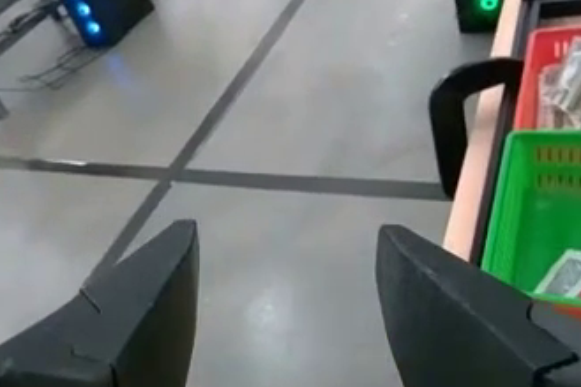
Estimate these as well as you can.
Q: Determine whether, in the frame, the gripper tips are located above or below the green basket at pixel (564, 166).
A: The gripper tips appear below the green basket at pixel (564, 166) in the frame.
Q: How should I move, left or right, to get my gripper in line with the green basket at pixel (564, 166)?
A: Hmm, right.
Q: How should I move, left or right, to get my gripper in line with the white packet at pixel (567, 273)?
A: Hmm, right.
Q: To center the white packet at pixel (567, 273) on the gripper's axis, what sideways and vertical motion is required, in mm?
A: Shift 202 millimetres to the right and 146 millimetres down.
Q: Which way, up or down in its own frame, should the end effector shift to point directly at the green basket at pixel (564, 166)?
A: Move the gripper down.
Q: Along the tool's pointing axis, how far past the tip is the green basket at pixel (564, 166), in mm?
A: Roughly 299 millimetres ahead of the tips.
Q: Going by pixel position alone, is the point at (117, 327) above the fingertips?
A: No.
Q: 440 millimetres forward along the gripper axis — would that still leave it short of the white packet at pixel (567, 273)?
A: no
